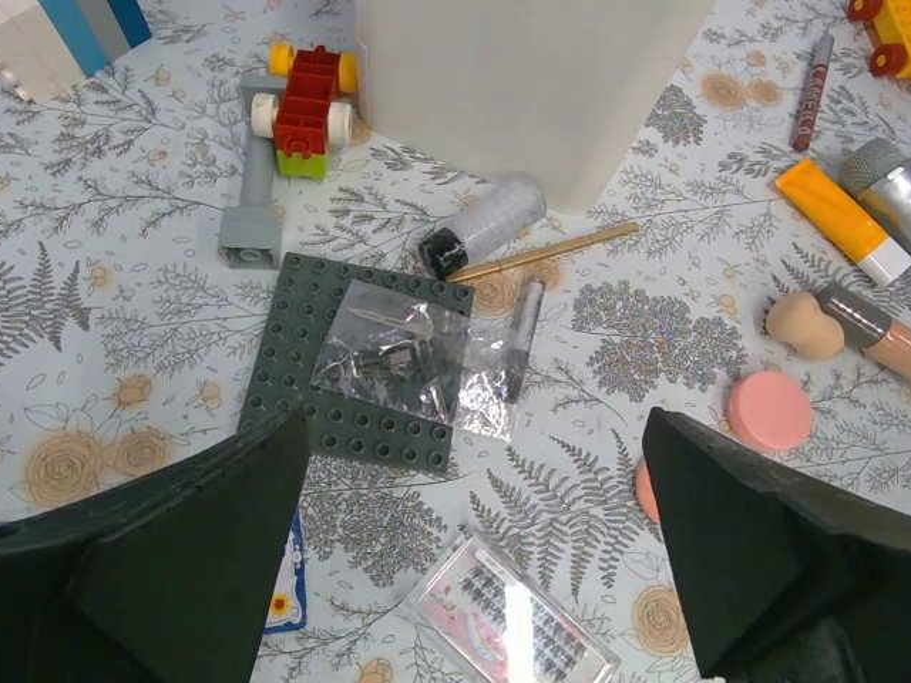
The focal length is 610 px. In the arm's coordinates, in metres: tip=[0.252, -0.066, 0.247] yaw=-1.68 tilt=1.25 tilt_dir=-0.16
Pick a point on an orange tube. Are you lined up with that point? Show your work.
Orange tube: at (841, 216)
Spot straight below the gripper: (417, 519)
Error right in the image ≈ 0.320 m
Error up in the image ≈ 0.232 m
Image right, in the arm's axes = (cos(yaw), sin(yaw)) = (cos(-1.68), sin(-1.68)) = (-0.109, -0.994)
Image up, in the arm's axes = (-sin(yaw), cos(yaw)) = (0.994, -0.109)
Move = error right * image right + error up * image up = 0.320 * (-0.109, -0.994) + 0.232 * (0.994, -0.109) = (0.196, -0.343) m
Goal = tip + move = (0.252, -0.066) + (0.196, -0.343) = (0.448, -0.409) m
Distance to move = sqrt(0.196^2 + (-0.343)^2) = 0.395 m
Lined up (within 0.02 m)? 0.395 >= 0.02, so no
